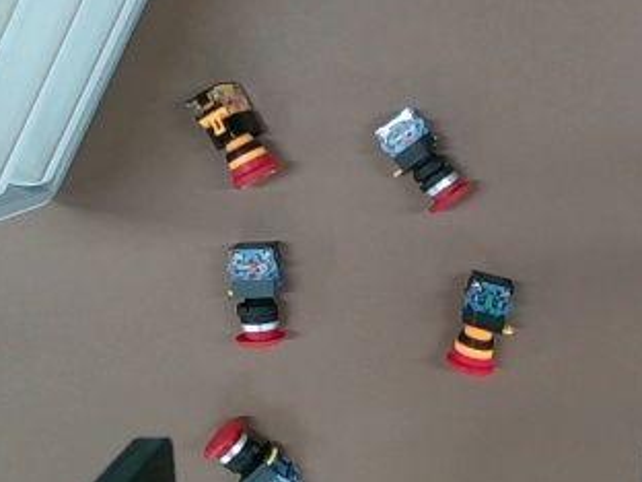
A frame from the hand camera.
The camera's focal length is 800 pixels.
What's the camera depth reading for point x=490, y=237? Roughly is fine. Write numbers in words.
Twenty-four inches
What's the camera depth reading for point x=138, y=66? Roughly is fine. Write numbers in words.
Twenty-five inches
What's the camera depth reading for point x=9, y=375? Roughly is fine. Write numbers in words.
Twenty-eight inches
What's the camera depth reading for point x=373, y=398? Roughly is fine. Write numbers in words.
Twenty-six inches
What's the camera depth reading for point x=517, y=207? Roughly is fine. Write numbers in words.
Twenty-four inches
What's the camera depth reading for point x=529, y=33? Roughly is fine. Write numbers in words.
Twenty-three inches
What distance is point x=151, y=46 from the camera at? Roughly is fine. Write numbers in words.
Twenty-five inches
